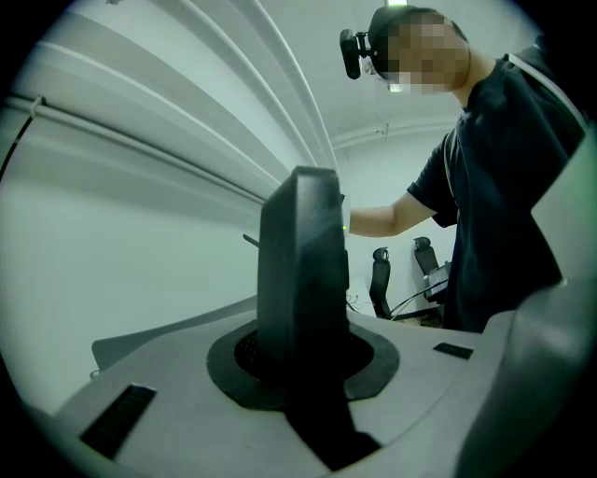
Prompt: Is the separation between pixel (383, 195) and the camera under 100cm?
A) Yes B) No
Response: B

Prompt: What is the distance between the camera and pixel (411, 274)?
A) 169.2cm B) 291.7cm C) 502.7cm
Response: A

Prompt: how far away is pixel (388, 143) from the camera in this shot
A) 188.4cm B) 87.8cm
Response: A

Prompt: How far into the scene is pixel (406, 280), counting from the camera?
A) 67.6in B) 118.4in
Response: A

